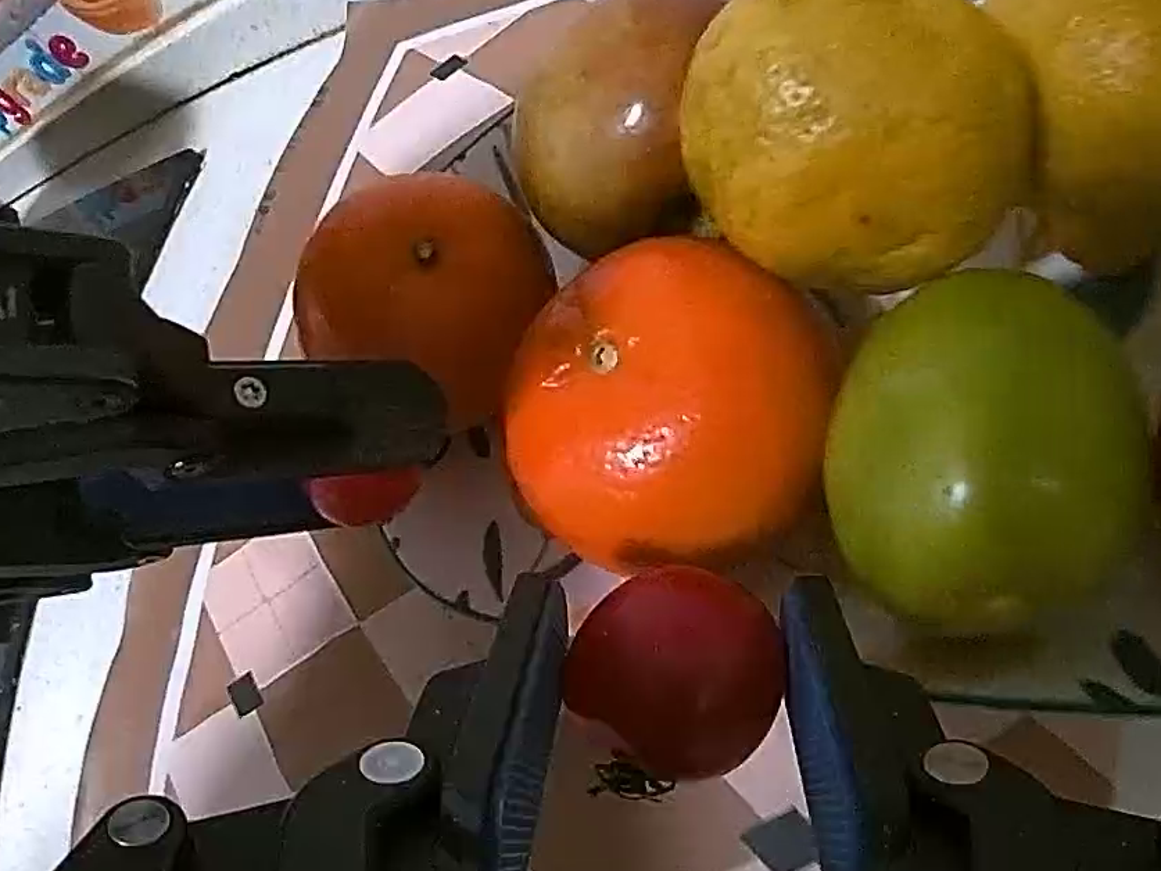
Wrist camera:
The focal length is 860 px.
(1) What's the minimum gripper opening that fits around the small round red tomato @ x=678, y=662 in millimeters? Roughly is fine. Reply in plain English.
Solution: Probably around 30 millimetres.
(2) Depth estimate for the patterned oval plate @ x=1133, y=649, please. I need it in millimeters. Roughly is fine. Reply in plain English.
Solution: Around 121 millimetres.
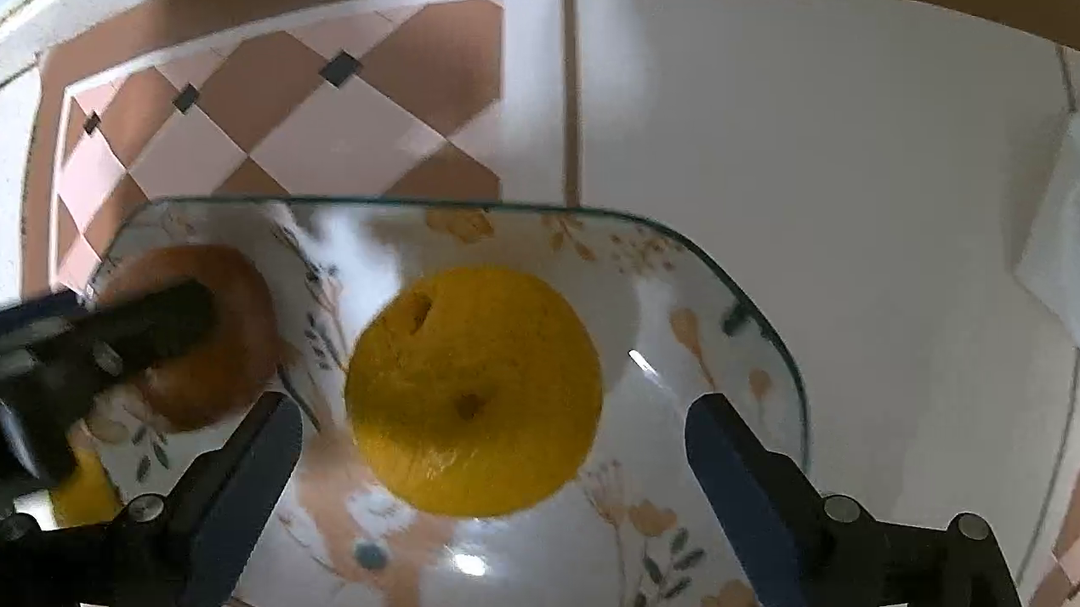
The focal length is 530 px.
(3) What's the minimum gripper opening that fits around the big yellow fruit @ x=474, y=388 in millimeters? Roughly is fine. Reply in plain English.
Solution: Probably around 55 millimetres.
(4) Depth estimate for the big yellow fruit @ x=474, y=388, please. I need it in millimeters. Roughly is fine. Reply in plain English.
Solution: Around 101 millimetres.
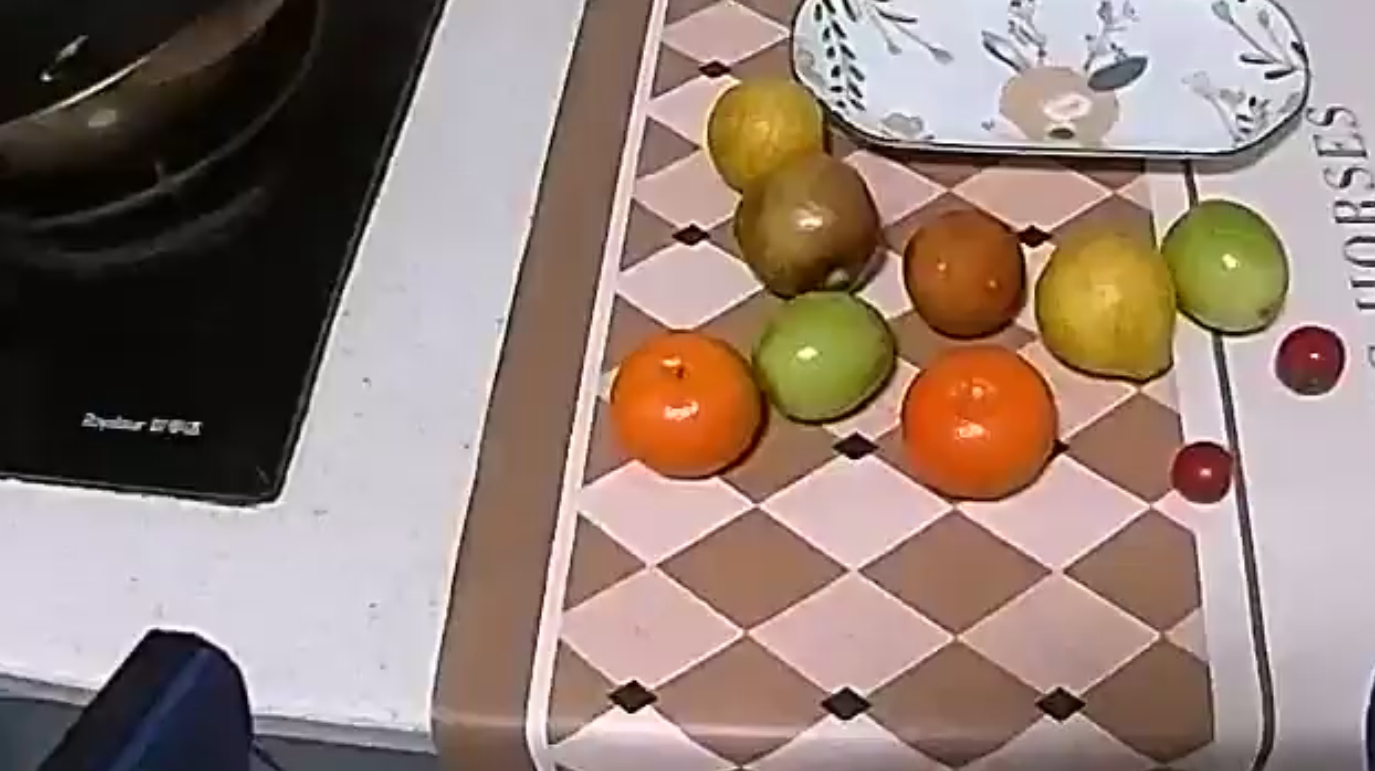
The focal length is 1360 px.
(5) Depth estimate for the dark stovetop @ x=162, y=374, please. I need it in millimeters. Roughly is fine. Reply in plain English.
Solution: Around 623 millimetres.
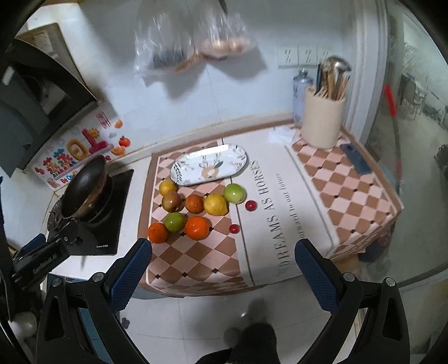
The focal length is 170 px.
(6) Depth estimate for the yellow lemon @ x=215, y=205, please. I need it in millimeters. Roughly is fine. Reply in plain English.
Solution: Around 460 millimetres.
